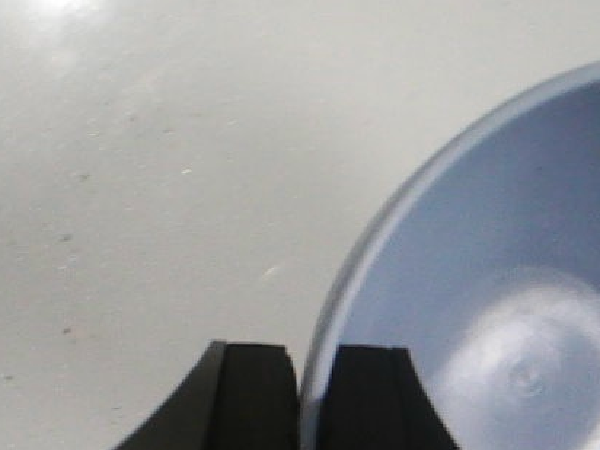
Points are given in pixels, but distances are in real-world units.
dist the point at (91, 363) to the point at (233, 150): 9.7 centimeters
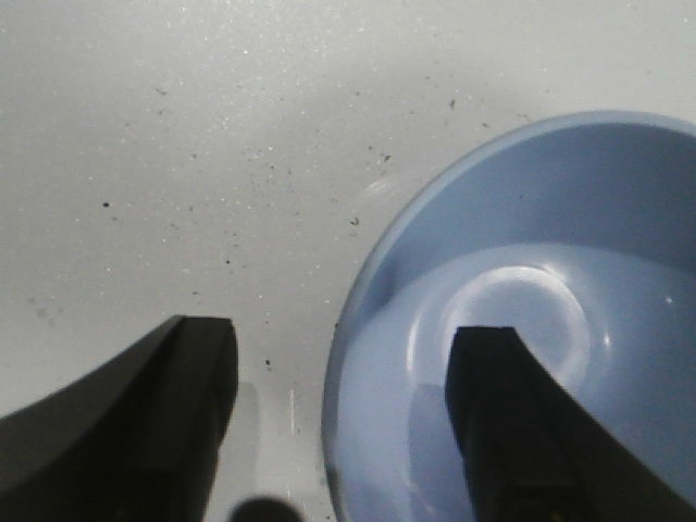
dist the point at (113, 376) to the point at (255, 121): 10.3 centimeters
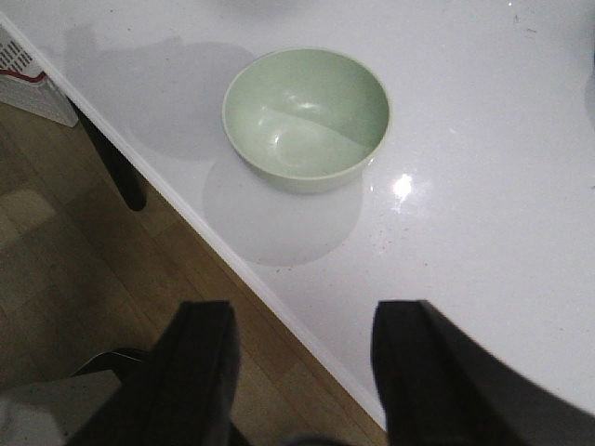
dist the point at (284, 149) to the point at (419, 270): 15.9 centimeters
